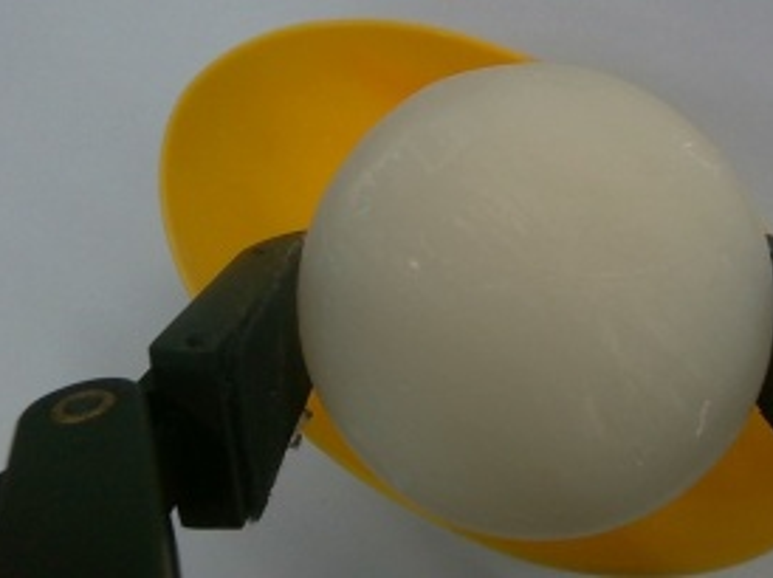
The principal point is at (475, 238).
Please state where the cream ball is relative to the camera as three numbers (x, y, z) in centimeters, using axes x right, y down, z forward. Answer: 0.7, 0.6, 7.4
